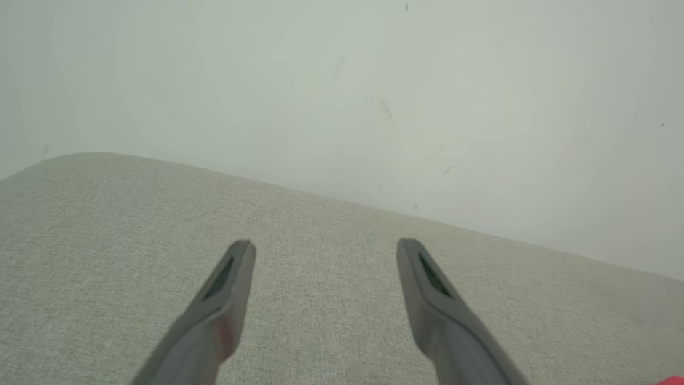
Query: Is the point at x=577, y=30 in excess of 72 centimetres from the lens?
Result: no
Query: Quick one: depth of the point at x=307, y=93? Answer in a sentence.
Result: The range from the camera to the point at x=307, y=93 is 58.5 centimetres.
Query: Quick one: the point at x=101, y=275 or the point at x=135, y=111, which is farther out from the camera? Answer in a sentence.
Result: Seen from the camera, of the point at x=135, y=111 and the point at x=101, y=275 the further one is the point at x=135, y=111.
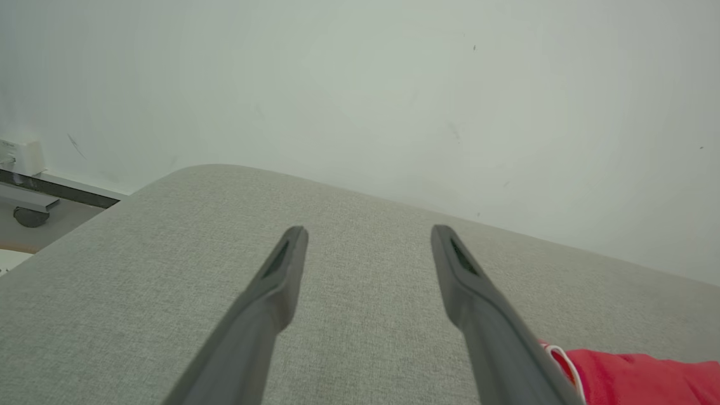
Query: Is the point at x=574, y=126 in excess of 90 centimetres from the lens?
Result: no
Query: Quick one: depth of the point at x=348, y=315? Answer in a sentence.
Result: The range from the camera to the point at x=348, y=315 is 23.7 centimetres.
Query: Quick one: the point at x=120, y=300 or the point at x=124, y=44, which is farther out from the camera? Answer in a sentence.
Result: Seen from the camera, of the point at x=124, y=44 and the point at x=120, y=300 the further one is the point at x=124, y=44.
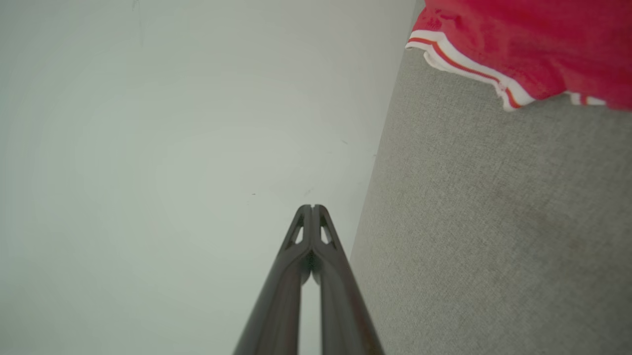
Query: Is the point at x=278, y=207 in excess of 30 centimetres from the lens?
Result: yes
Query: Quick one: depth of the point at x=257, y=267? Answer in a sentence.
Result: The range from the camera to the point at x=257, y=267 is 45.6 centimetres.
